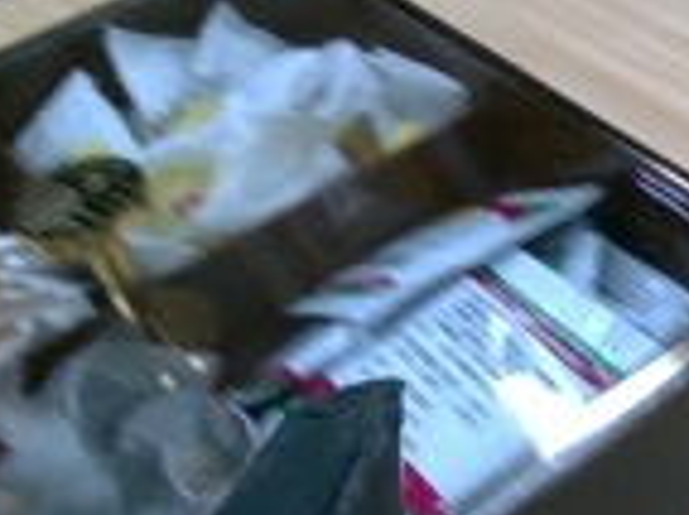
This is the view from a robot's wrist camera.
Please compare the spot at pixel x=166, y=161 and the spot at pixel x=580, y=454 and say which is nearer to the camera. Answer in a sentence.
In this photo, of the spot at pixel x=166, y=161 and the spot at pixel x=580, y=454, the one closer to the camera is the spot at pixel x=580, y=454.
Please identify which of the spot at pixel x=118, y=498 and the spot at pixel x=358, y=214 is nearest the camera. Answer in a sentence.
Looking at the spot at pixel x=118, y=498 and the spot at pixel x=358, y=214, the camera sits closer to the spot at pixel x=118, y=498.
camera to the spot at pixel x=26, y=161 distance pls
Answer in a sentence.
The camera is separated from the spot at pixel x=26, y=161 by 37.8 cm.
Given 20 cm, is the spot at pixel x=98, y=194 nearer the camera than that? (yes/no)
No.
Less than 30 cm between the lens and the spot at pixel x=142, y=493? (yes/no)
Yes.
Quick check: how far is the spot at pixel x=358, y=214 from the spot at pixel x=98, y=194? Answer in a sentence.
distance from the spot at pixel x=358, y=214 to the spot at pixel x=98, y=194 is roughly 7.8 cm
